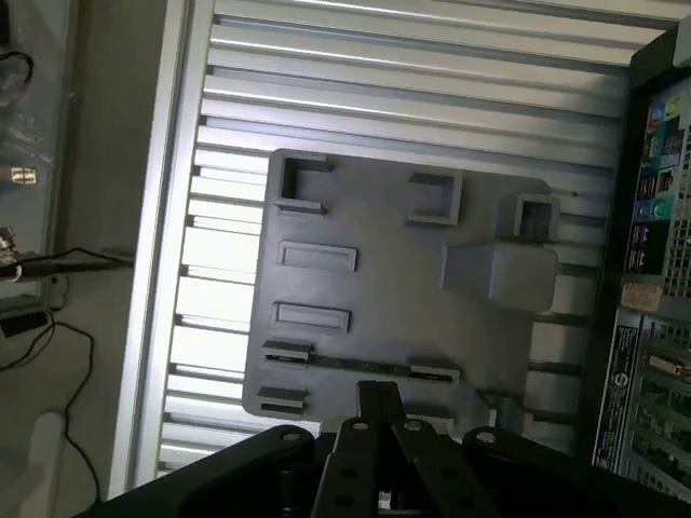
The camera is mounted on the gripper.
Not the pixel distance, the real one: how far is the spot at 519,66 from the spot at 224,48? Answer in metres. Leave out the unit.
0.235
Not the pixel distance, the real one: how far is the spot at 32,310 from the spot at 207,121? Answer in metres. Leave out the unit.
1.032
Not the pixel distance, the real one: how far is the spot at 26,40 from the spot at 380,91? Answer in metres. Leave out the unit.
1.191
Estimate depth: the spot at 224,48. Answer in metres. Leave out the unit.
0.338
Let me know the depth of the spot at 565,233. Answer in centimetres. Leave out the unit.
33.2
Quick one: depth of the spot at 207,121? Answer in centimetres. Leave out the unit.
34.0
